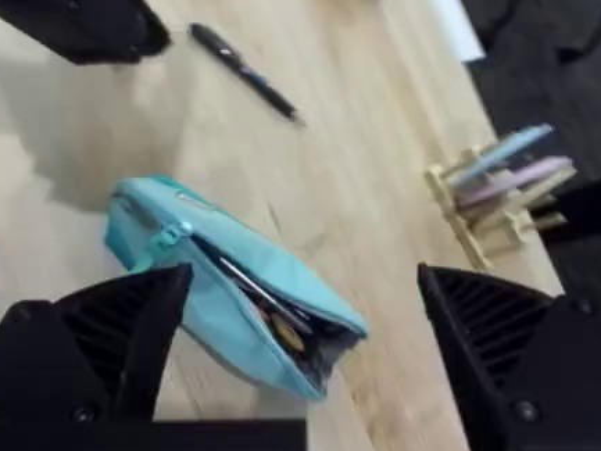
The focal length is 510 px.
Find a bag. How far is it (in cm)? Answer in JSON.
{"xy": [214, 268], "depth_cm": 36.4}
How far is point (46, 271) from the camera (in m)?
0.401
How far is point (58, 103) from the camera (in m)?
0.431
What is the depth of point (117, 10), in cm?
21.7
